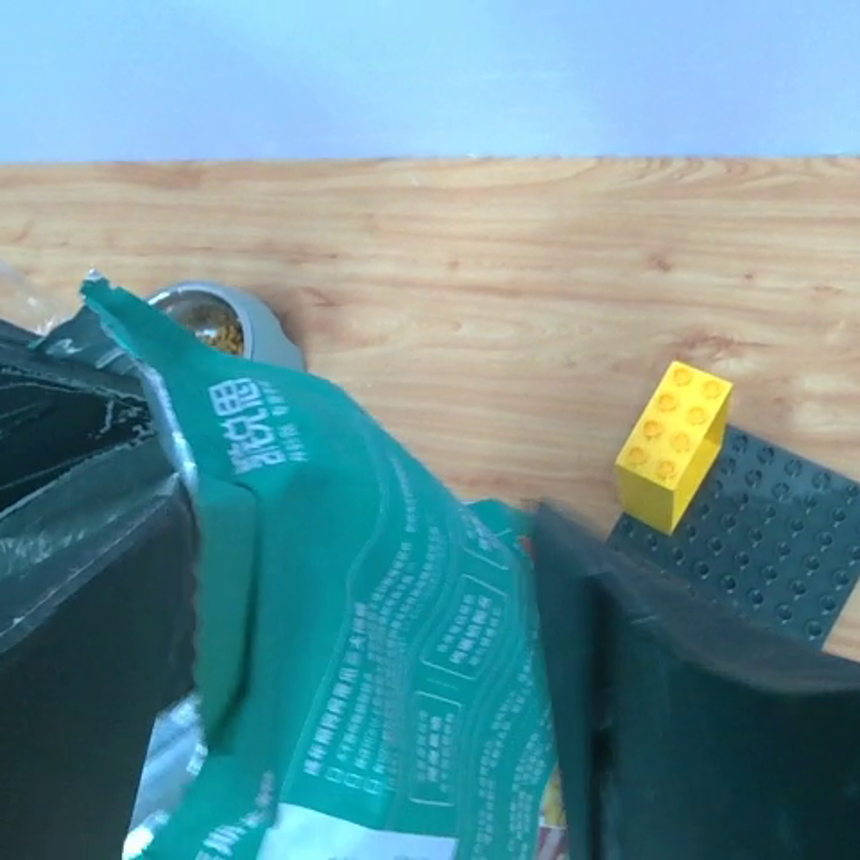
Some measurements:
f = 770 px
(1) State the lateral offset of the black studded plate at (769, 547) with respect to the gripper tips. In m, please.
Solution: 0.232 m right
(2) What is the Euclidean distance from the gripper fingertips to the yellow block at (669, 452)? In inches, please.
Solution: ~11.0 in
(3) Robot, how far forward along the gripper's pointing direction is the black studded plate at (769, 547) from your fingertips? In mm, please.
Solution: ~149 mm
